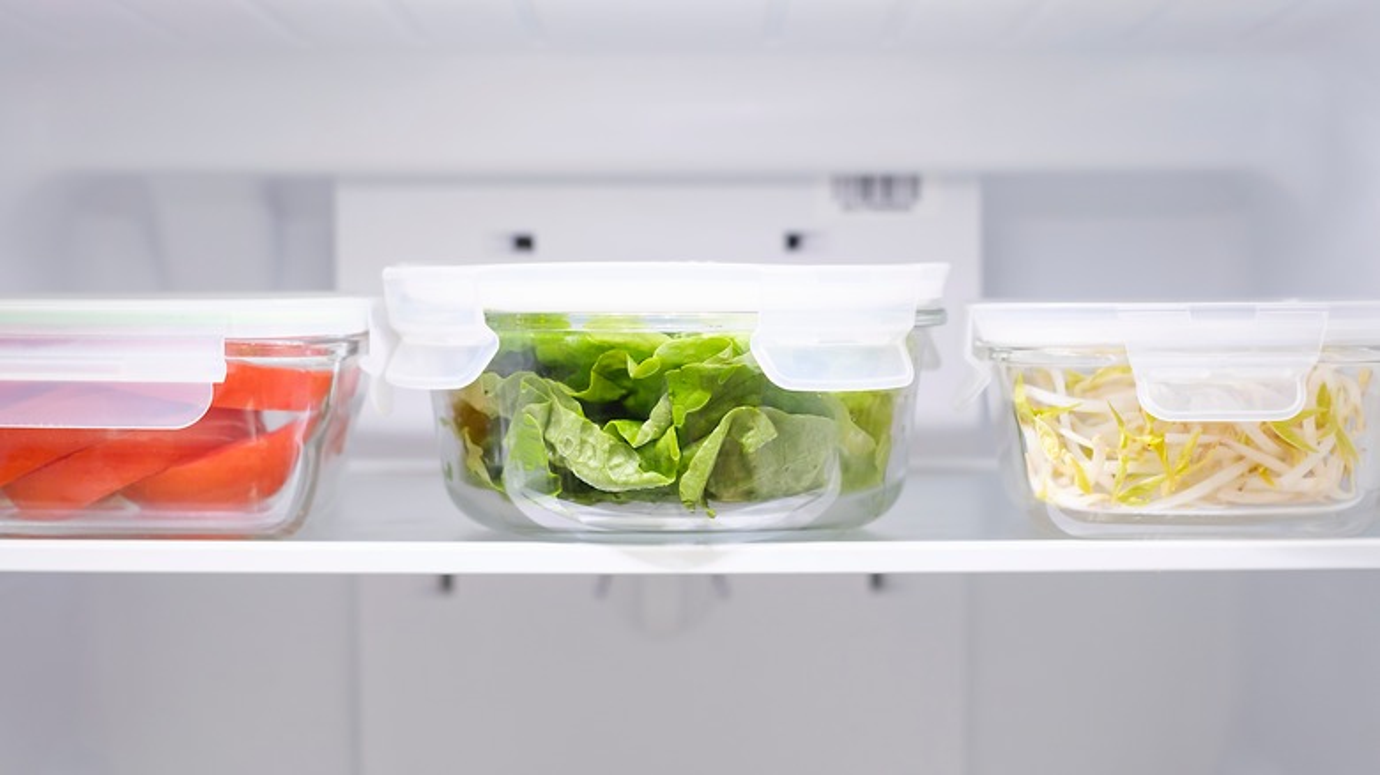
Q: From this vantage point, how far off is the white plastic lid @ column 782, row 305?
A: 55.6 cm
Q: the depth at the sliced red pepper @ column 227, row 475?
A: 58.5 cm
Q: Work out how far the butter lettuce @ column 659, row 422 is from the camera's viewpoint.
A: 55.5 cm
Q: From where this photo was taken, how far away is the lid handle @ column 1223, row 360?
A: 57.1 cm
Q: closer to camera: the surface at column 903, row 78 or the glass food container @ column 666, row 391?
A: the glass food container @ column 666, row 391
